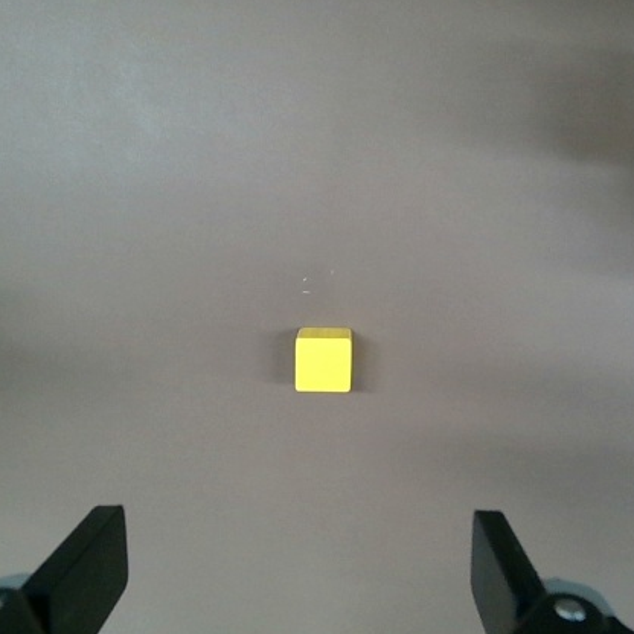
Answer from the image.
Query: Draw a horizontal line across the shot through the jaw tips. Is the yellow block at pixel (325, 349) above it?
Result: Yes.
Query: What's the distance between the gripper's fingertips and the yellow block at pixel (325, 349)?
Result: Estimated at 350 mm.
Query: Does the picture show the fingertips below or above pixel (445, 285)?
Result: In the picture, the fingertips are below pixel (445, 285).
